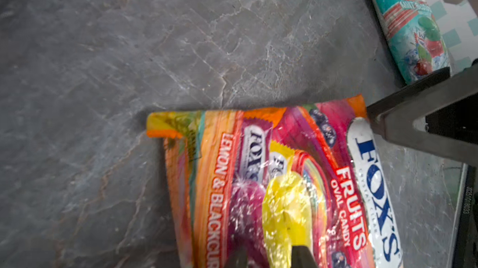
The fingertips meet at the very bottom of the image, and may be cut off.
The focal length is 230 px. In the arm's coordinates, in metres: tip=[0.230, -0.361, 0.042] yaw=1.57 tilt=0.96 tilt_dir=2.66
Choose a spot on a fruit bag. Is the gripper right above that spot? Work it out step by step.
Fruit bag: at (289, 199)
Where the gripper would land: (261, 260)
Gap right in the image ≈ 0.015 m
Gap up in the image ≈ 0.024 m
Image right, in the arm's axes = (cos(yaw), sin(yaw)) = (cos(1.57), sin(1.57)) = (0.001, 1.000)
Image up, in the arm's axes = (-sin(yaw), cos(yaw)) = (-1.000, 0.001)
Move = gap right * image right + gap up * image up = 0.015 * (0.001, 1.000) + 0.024 * (-1.000, 0.001) = (-0.024, 0.015) m
Target = tip + move = (0.230, -0.361) + (-0.024, 0.015) = (0.206, -0.346) m
Length of the move = sqrt((-0.024)^2 + 0.015^2) = 0.028 m
Lined up (within 0.02 m)? 0.028 >= 0.02, so no
